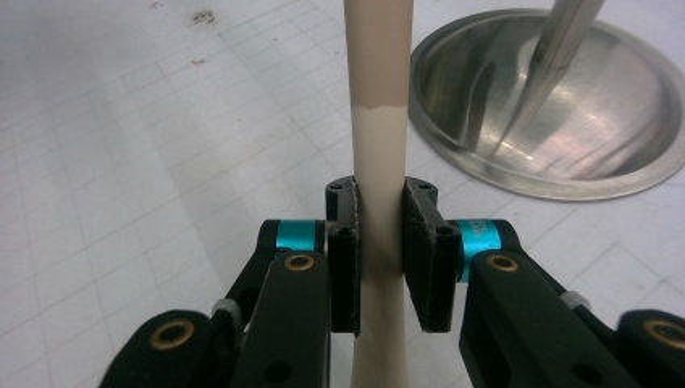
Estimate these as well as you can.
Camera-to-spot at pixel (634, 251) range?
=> 5.4 in
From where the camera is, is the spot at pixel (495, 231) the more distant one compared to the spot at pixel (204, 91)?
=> no
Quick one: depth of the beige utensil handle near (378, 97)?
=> 3.0 in
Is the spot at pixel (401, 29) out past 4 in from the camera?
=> no
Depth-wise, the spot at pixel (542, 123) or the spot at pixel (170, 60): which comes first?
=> the spot at pixel (542, 123)
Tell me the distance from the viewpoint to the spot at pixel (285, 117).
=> 7.9 in
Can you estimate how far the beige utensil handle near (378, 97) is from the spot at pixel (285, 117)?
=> 5.2 in
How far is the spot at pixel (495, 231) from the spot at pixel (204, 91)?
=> 7.9 in
